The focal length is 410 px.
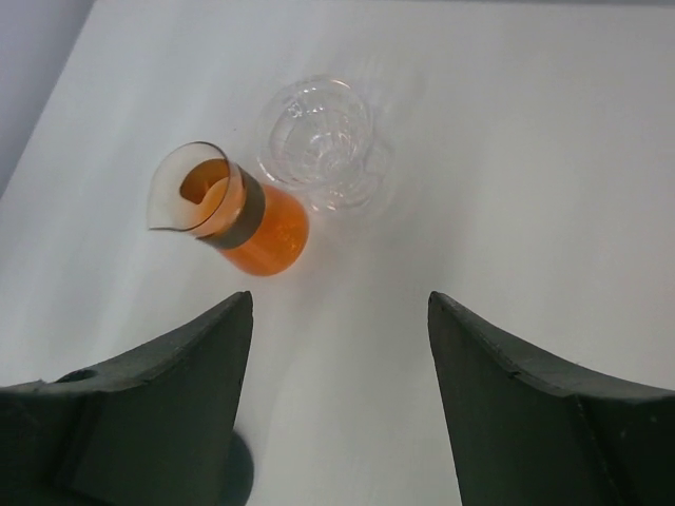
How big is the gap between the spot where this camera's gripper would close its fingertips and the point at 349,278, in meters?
0.231

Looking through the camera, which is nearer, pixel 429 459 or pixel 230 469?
pixel 429 459

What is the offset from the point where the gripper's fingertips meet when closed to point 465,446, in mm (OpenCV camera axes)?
(33, 32, -44)

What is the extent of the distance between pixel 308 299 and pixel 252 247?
76 mm

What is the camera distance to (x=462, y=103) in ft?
1.273

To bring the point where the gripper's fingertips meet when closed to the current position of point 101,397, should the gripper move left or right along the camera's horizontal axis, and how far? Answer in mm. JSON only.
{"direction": "left", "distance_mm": 34}

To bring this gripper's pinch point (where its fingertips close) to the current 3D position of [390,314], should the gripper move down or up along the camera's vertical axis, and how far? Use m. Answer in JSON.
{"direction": "down", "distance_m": 0.035}

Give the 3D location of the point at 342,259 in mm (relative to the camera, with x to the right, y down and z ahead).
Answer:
(0, 4, 387)

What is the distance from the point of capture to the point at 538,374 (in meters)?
0.076

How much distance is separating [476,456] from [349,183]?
1.082ft

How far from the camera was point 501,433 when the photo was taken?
82 millimetres

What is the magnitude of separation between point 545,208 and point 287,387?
0.893ft

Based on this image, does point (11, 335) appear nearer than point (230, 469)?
No

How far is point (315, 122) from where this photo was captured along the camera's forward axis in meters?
0.435

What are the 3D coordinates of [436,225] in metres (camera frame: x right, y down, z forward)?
(0.083, -0.027, 0.367)

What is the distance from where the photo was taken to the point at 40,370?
470 mm

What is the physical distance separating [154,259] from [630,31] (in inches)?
20.17

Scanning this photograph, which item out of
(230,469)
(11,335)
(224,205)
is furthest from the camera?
(11,335)

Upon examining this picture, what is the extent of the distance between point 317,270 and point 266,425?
0.148 meters

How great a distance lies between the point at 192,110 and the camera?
49.5cm

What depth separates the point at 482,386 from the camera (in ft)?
0.303

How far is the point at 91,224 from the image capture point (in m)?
0.502

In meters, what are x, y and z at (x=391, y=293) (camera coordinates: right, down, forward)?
(0.044, 0.034, 0.364)

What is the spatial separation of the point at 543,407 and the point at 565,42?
41.4cm

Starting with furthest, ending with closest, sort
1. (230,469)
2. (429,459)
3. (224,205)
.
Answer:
1. (230,469)
2. (429,459)
3. (224,205)

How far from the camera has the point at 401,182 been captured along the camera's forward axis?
1.270 ft

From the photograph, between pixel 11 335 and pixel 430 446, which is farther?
pixel 11 335
